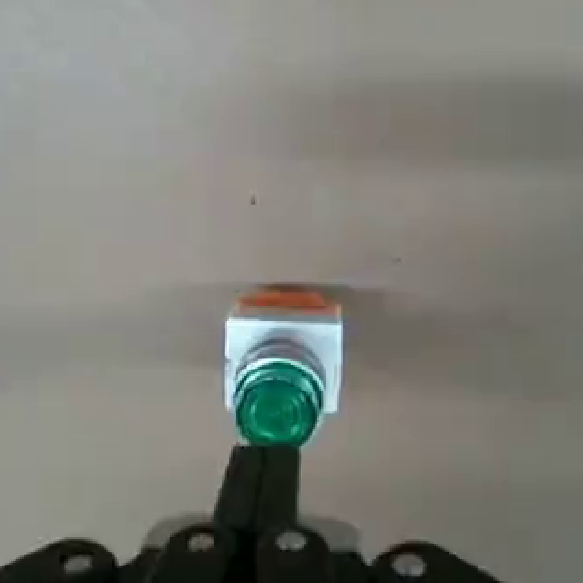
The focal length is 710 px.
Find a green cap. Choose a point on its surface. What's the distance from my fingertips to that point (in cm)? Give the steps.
Where the fingertips would meet: at (268, 484), depth ~ 15.6 cm
Green cap: at (279, 391), depth ~ 19.9 cm
Forward = object depth - fingertip depth = 19.9 - 15.6 = 4.3 cm
Right of the fingertips ~ 0.1 cm
Down from the fingertips ~ -1.2 cm
Distance = sqrt(forward**2 + right**2 + down**2) = sqrt(4.3**2 + 0.1**2 + (-1.2)**2) = 4.5 cm
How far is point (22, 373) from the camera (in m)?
0.272
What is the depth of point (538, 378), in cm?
27.0
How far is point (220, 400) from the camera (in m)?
0.274
